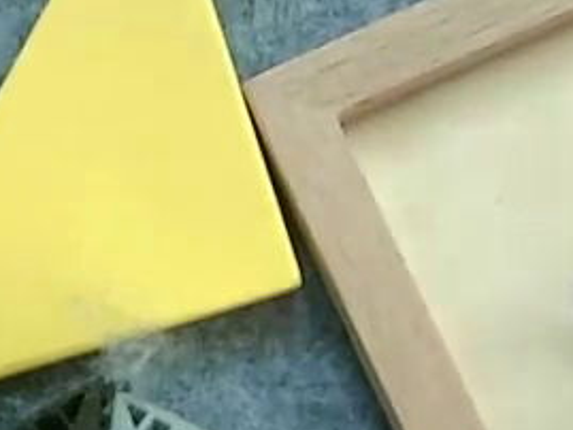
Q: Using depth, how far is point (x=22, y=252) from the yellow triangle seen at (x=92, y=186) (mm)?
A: 13
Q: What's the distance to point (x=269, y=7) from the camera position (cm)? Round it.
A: 14
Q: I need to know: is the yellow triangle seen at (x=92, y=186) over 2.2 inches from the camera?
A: yes
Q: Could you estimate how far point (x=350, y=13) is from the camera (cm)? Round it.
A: 14
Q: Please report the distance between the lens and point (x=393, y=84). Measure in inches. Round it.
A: 5
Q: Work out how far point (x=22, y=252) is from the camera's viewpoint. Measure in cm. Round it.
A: 13
